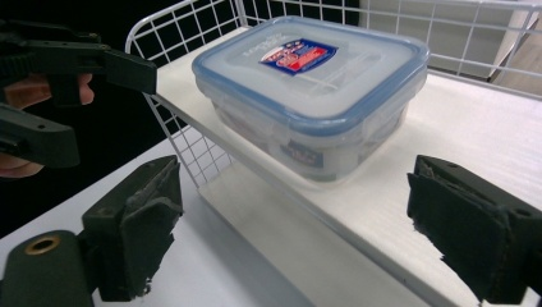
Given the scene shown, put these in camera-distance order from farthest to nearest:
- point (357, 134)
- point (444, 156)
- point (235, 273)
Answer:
1. point (235, 273)
2. point (444, 156)
3. point (357, 134)

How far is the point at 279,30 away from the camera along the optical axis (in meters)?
0.194

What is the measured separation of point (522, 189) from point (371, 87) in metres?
0.088

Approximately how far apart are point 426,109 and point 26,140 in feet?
0.731

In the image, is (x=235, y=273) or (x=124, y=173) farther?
(x=124, y=173)

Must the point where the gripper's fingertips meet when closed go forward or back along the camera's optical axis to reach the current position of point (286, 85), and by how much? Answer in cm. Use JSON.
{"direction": "forward", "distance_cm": 2.9}

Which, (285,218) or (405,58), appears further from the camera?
(285,218)

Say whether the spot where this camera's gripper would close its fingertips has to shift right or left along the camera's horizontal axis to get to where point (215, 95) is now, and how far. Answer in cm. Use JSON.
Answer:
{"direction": "left", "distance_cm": 4.2}

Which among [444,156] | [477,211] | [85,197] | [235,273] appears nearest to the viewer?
[477,211]

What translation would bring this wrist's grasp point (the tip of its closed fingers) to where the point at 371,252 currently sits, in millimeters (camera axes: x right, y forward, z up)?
(37, 14, -39)

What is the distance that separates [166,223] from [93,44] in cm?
19.1

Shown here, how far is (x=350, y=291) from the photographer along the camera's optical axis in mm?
284

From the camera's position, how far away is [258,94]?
0.460ft

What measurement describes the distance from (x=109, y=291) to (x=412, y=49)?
16.7cm

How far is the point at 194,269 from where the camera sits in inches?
13.80

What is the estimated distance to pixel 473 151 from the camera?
0.152 meters

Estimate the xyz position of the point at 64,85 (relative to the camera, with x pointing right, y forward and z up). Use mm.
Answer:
(-148, 198, 49)

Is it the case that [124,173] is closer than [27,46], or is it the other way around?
[27,46]

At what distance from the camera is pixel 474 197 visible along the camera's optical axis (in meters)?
0.067

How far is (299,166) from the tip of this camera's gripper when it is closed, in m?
0.038

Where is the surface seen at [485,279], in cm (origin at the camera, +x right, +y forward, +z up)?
(5.0, 6.4, -2.9)

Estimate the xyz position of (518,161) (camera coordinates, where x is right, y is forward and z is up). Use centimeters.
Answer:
(12.9, 14.3, -0.4)

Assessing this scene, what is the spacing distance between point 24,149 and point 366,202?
0.538 ft

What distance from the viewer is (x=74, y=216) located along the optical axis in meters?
0.449

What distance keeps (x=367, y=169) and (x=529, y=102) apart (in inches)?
4.48

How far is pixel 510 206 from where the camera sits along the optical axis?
2.40 inches

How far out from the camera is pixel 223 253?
14.09 inches
